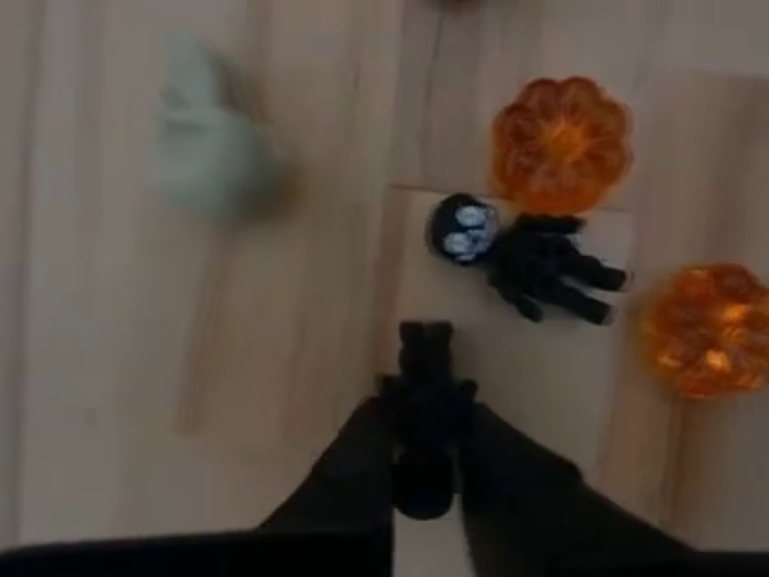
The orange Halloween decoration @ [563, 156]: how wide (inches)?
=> ~0.9in
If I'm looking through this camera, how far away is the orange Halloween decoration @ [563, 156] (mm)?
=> ~95mm
